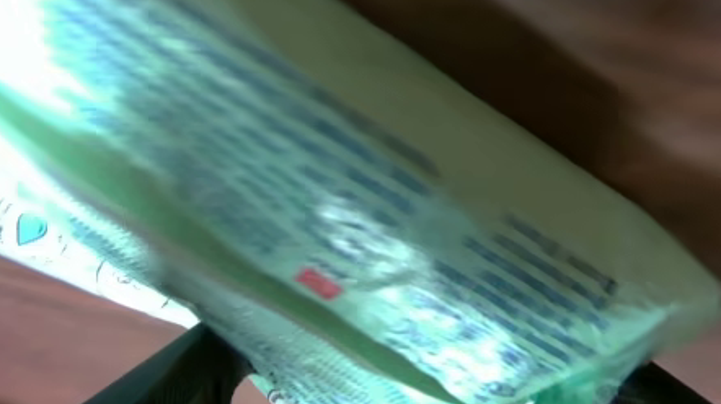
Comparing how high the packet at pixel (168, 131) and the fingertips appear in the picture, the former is higher.
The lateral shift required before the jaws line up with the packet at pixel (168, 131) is 2.9 centimeters to the left.
